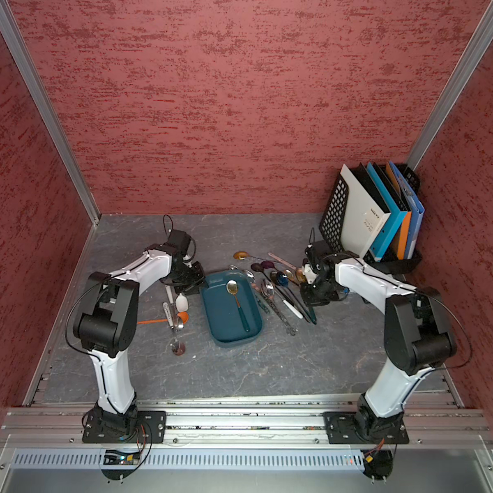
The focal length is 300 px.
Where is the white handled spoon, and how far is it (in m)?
(285, 302), 0.973 m
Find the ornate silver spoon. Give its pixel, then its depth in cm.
(267, 287), 98.4 cm
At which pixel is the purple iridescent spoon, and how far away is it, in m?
(259, 267), 1.069 m
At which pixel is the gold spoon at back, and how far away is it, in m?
(243, 255), 1.113 m
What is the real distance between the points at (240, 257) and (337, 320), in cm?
39.3
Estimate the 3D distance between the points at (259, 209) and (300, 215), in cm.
17.2
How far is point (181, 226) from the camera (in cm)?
119.9
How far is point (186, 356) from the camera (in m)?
0.87
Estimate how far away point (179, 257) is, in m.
0.76
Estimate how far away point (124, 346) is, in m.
0.53
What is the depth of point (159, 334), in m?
0.91
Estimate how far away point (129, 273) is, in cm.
57.2
